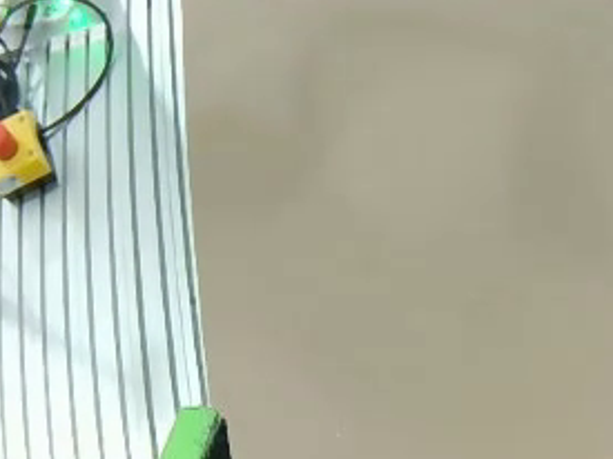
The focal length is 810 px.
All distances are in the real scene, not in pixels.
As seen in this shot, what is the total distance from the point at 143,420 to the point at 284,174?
0.301m

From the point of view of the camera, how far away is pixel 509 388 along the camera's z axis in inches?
25.06

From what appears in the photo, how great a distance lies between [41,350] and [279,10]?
0.460 metres

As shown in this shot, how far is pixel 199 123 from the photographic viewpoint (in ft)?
2.627

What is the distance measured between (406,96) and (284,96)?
12.2cm

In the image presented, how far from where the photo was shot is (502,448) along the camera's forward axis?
0.616m

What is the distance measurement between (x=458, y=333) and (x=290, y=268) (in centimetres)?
15.8

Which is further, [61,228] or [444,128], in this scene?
[61,228]

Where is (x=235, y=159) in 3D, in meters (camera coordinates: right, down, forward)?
(-0.069, -0.067, 0.775)

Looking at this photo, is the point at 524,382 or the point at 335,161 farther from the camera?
the point at 335,161

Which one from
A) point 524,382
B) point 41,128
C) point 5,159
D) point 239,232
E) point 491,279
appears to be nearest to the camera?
point 524,382

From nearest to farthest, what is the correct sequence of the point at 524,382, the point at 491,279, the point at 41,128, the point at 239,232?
the point at 524,382 → the point at 491,279 → the point at 239,232 → the point at 41,128

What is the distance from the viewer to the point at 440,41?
79.2 centimetres

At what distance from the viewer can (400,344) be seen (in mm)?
669

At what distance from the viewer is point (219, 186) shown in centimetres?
76.6

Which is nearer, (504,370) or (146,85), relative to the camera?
(504,370)

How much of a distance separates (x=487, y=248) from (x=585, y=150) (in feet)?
0.448

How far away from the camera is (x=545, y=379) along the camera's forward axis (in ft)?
2.077

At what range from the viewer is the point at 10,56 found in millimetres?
1041

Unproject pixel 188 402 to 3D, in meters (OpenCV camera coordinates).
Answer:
(-0.126, 0.179, 0.827)

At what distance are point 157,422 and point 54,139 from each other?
1.306ft

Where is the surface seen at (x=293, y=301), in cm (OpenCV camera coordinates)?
(-1.2, 6.3, 70.2)

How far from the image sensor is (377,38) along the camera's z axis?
806 millimetres
